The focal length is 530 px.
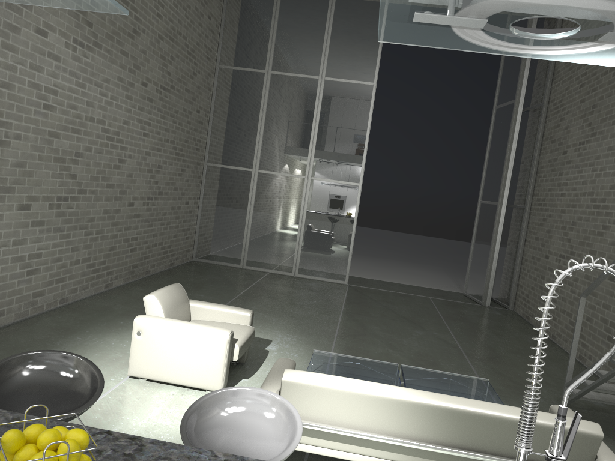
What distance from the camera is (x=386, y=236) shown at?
2638 cm

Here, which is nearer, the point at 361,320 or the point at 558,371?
the point at 558,371

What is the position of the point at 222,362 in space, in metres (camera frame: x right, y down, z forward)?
(-0.69, 1.07, 4.34)

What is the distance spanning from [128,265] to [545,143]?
7.68 m

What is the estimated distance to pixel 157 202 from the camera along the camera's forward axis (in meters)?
8.76

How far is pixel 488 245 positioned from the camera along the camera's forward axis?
10.5 metres

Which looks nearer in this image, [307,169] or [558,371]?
[558,371]

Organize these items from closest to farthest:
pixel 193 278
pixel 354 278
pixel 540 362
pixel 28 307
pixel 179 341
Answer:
pixel 179 341 < pixel 28 307 < pixel 540 362 < pixel 193 278 < pixel 354 278

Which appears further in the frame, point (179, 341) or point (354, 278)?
point (354, 278)

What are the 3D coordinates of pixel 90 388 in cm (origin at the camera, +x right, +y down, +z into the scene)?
(-90, 66, 222)

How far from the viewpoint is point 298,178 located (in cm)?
1067

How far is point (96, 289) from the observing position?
7166mm

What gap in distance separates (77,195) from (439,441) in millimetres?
5070

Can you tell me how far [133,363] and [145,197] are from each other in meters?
4.32

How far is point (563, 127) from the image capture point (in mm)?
9038

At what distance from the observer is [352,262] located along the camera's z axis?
14.5m

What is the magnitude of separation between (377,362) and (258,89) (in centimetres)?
715

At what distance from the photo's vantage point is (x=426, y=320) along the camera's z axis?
8.38 m

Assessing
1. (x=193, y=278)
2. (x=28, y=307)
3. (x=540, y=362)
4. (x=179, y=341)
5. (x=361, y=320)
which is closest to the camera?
(x=179, y=341)

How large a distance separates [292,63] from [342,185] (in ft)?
8.50

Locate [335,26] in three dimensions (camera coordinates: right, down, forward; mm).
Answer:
(546, -3984, 10406)

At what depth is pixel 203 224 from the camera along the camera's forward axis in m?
11.0

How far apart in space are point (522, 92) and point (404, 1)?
1042 cm
